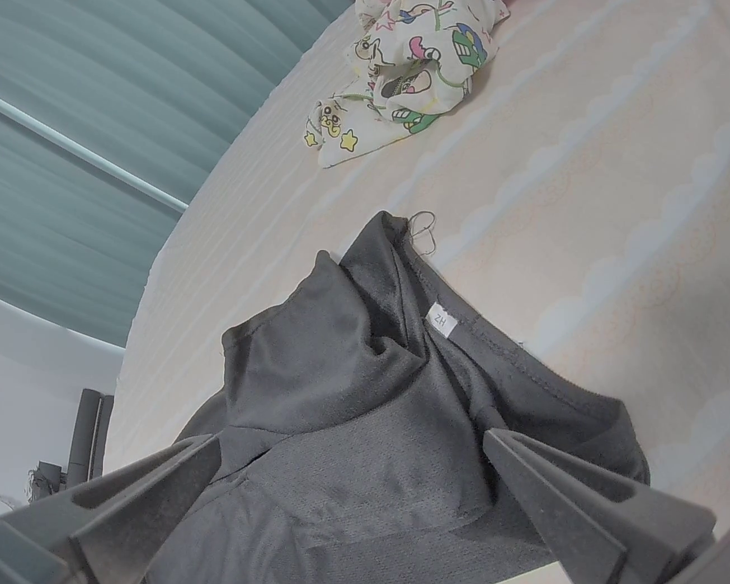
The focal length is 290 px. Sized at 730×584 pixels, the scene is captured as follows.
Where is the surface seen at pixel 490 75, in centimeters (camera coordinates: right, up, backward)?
(11.4, 19.0, -21.0)

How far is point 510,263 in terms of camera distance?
14.7 cm

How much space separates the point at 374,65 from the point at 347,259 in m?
0.185

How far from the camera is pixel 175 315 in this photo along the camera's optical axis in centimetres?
55.4

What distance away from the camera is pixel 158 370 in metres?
0.511

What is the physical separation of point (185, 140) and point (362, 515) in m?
1.698

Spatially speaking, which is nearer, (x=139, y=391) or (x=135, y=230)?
(x=139, y=391)

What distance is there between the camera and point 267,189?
1.478 feet

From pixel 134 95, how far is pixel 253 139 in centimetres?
95.5

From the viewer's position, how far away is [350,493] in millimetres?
134

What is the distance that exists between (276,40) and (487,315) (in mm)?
1584

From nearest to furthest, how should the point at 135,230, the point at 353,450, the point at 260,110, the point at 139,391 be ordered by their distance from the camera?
1. the point at 353,450
2. the point at 139,391
3. the point at 260,110
4. the point at 135,230

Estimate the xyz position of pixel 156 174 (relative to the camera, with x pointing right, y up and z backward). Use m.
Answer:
(-1.125, 0.646, -1.284)

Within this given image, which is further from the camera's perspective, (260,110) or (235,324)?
(260,110)

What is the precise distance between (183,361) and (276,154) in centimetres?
40.7

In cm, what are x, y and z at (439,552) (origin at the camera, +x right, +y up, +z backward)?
(3.5, -11.2, -9.8)

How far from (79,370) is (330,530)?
2735mm

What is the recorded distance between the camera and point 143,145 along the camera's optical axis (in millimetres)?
1153

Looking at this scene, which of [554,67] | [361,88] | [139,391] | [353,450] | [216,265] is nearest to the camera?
[353,450]

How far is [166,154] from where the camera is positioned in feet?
4.066

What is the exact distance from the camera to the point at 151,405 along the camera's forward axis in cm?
46.7

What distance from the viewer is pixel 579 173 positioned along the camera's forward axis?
5.34 inches
